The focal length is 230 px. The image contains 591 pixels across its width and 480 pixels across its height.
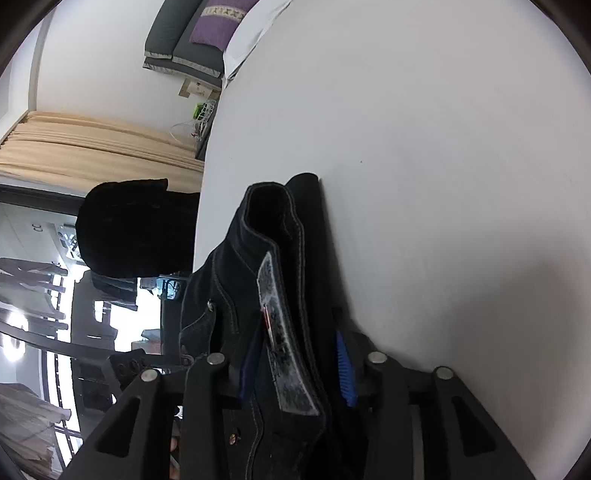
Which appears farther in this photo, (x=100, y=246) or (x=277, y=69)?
(x=100, y=246)

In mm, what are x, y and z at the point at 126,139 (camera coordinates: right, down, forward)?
(-1137, -703, 1141)

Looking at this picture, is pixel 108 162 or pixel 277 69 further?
pixel 108 162

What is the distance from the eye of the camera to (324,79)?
17.5 cm

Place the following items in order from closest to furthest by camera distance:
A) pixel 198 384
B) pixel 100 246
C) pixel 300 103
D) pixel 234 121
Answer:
1. pixel 198 384
2. pixel 300 103
3. pixel 234 121
4. pixel 100 246

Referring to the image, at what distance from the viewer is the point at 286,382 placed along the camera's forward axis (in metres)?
0.09

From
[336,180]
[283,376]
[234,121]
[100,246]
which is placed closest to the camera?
[283,376]

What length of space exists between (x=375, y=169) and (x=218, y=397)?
0.401ft

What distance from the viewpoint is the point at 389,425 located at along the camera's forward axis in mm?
44

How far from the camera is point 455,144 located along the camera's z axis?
0.248ft

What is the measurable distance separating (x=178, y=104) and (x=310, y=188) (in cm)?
167.9

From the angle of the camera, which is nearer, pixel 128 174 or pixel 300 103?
pixel 300 103

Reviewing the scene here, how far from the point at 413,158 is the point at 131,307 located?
2528mm

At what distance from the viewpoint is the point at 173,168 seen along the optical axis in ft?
4.20

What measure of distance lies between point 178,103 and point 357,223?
1721 mm

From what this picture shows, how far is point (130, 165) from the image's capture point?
1107mm

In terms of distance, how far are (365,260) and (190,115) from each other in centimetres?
173.8

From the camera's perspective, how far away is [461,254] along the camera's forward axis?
0.228 feet

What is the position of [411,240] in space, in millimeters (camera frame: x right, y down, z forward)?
(49, -1, 89)

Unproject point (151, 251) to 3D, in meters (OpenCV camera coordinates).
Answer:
(-0.712, 0.047, 0.986)

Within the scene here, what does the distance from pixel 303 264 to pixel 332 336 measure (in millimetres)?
41

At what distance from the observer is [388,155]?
10.6 centimetres

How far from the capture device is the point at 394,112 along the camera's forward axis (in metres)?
0.11
